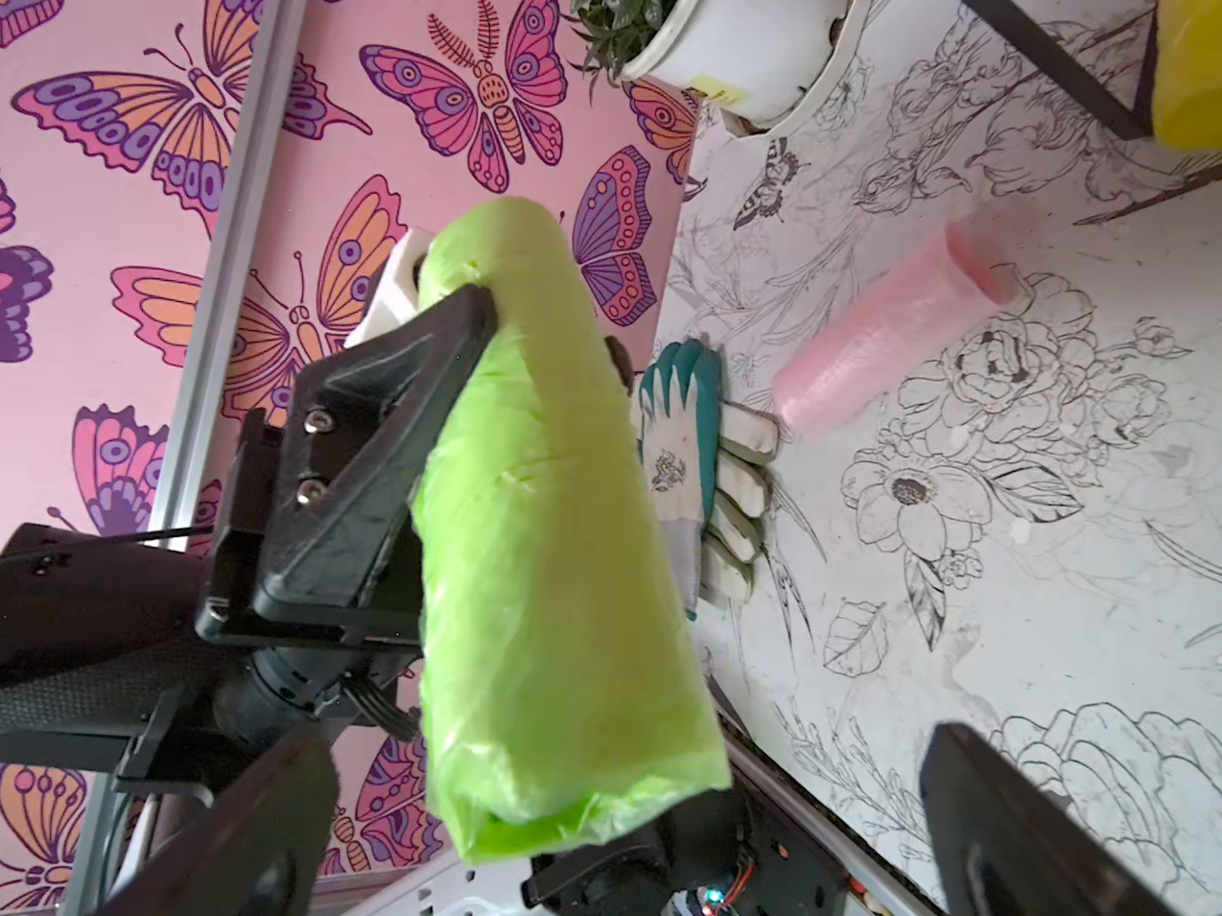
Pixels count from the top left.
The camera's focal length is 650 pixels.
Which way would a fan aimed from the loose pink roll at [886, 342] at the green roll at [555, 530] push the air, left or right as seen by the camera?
left

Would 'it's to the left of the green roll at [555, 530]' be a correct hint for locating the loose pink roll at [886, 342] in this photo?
no

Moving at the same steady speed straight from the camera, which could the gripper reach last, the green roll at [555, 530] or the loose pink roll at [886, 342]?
the loose pink roll

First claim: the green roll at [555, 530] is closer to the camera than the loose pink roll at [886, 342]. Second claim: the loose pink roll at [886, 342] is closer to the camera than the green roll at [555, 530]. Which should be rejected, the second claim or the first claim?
the second claim

